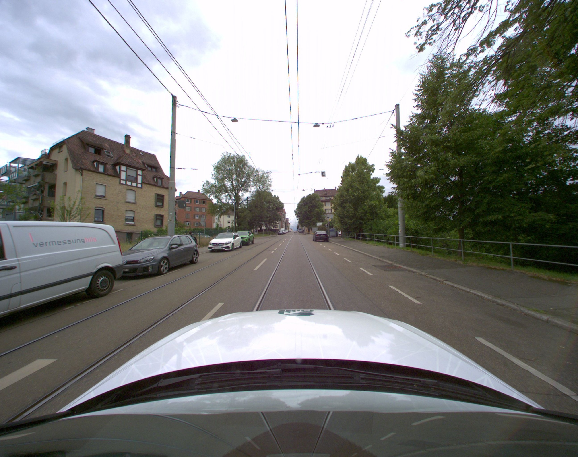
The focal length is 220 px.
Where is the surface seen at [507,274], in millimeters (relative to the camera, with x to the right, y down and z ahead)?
(6462, 1414, 6516)

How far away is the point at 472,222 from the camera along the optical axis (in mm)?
10390

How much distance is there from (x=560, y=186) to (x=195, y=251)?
1746 centimetres

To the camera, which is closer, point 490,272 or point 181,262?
point 490,272

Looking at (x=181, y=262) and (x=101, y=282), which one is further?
(x=181, y=262)

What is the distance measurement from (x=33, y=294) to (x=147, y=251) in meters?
4.25

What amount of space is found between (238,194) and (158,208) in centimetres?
1834

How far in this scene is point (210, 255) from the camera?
1392 cm

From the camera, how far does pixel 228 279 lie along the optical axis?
270 inches

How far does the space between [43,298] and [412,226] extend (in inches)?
807

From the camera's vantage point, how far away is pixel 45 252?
4.25 m

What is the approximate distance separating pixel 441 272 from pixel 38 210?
4595cm

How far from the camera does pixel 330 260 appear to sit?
10785 mm

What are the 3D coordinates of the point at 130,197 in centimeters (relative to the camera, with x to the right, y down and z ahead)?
(-2310, -421, 3066)

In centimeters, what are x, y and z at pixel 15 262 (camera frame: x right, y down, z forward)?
(-481, 60, 376)

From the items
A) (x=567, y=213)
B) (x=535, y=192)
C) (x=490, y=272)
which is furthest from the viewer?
(x=535, y=192)

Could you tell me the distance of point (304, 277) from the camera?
679 cm

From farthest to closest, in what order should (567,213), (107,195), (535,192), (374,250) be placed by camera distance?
(107,195) → (374,250) → (535,192) → (567,213)

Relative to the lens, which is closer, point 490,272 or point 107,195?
point 490,272

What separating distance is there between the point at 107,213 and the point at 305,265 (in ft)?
103

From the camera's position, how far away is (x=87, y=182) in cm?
2648

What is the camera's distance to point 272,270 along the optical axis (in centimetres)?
800

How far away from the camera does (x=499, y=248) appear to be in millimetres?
14729
